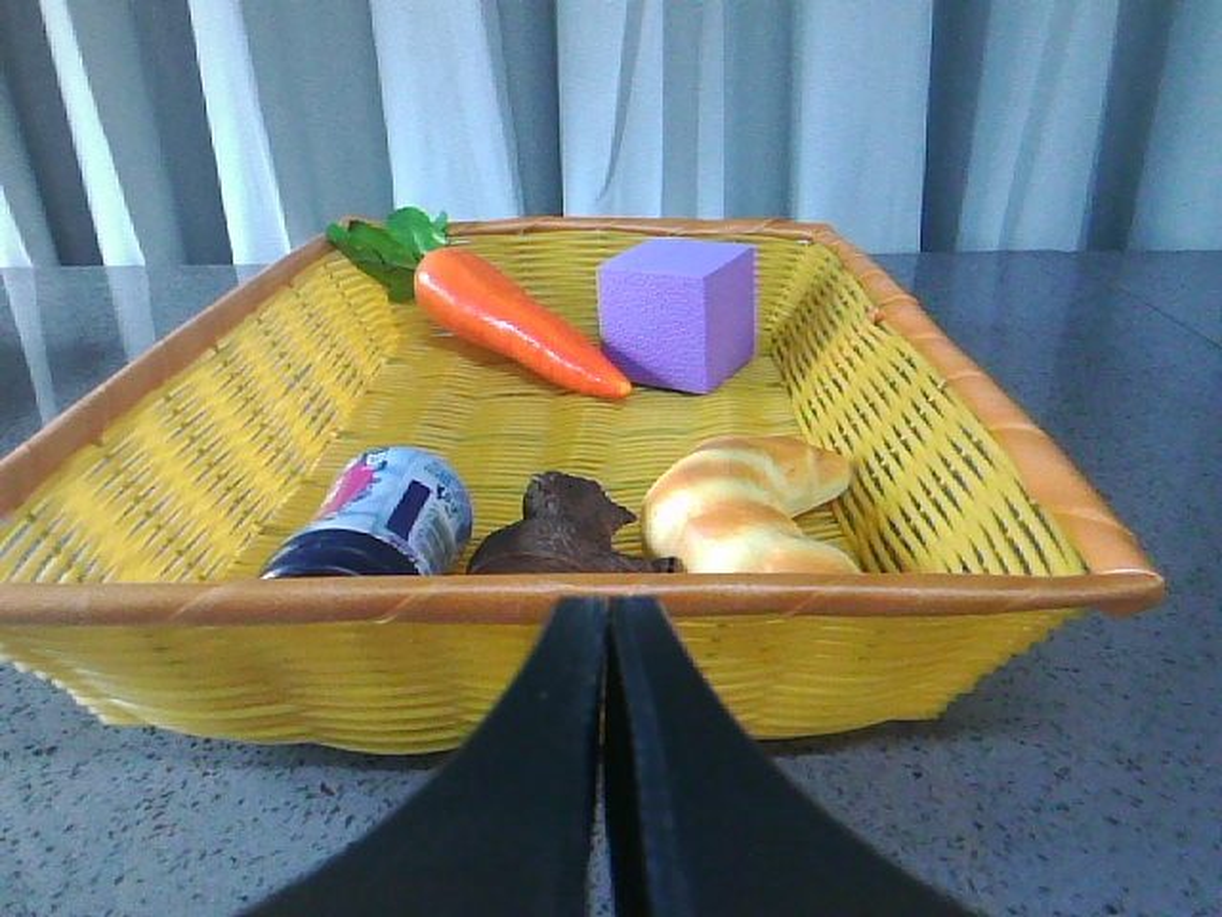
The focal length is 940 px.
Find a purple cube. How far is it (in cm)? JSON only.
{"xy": [676, 297], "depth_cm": 44.1}
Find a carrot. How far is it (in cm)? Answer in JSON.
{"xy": [461, 287], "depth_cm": 48.0}
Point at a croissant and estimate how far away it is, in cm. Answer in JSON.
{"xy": [718, 514], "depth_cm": 28.8}
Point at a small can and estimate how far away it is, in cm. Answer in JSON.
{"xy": [392, 516], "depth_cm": 27.3}
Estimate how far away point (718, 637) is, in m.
0.218
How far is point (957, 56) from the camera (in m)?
0.683
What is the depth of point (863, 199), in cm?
71.5
